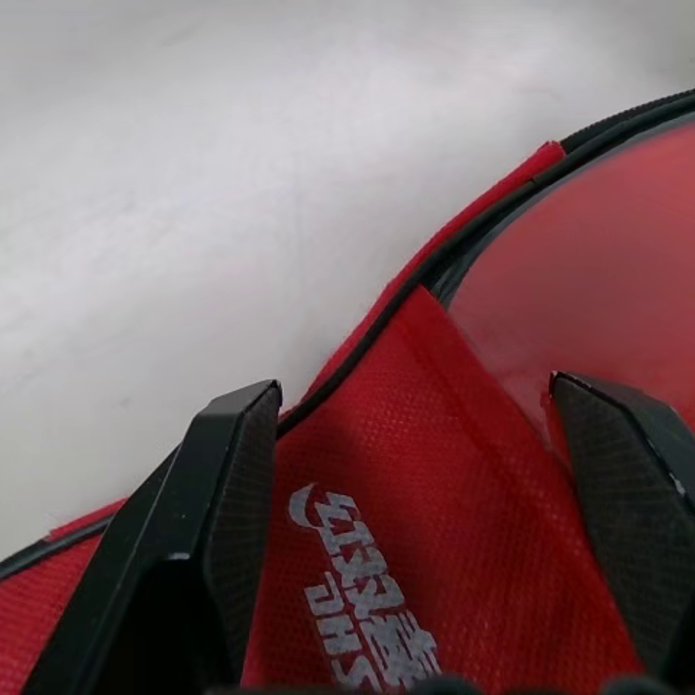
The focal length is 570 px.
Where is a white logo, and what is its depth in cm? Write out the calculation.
Pixel: (356, 607)
Edge pixels: (309, 604), (388, 575)
Span in pixels = sqrt((388 - 309)^2 + (604 - 575)^2) = 84 px
True span: about 1.4 cm
Depth = focal length * true span / span in pixels = 570 * 1.4 / 84 = 9.5 cm
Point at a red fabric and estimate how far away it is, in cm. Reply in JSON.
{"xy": [466, 506], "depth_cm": 9.5}
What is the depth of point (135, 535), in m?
0.06
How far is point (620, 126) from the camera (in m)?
0.13
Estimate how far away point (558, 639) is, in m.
0.08
